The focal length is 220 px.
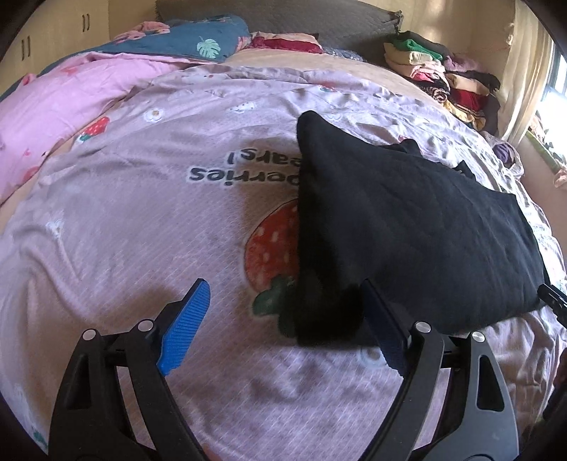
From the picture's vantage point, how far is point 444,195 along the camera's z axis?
0.197 meters

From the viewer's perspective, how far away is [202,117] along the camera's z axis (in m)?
0.263

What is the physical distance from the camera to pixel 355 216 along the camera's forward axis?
14.2 cm

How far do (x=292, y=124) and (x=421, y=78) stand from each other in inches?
60.28

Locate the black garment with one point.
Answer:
(407,226)

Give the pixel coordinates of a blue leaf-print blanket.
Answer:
(184,39)

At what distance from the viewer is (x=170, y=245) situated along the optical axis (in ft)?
0.490

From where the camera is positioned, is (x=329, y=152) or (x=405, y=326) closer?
(x=405, y=326)

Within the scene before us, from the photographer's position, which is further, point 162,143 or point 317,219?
point 162,143

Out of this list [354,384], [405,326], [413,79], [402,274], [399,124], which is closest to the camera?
[405,326]

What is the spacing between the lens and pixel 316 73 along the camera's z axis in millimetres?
425

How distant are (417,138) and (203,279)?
1.425 ft

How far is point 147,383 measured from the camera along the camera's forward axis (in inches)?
1.62

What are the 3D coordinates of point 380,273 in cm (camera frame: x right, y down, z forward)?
(6.0, 3.0, 12.3)

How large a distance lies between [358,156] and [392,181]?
41mm

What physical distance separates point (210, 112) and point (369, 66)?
54.93 inches

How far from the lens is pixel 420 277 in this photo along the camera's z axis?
0.409 feet

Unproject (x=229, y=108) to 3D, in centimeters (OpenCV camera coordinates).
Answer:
(-8.2, -18.1, 29.4)

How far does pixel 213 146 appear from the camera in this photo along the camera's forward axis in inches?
8.85
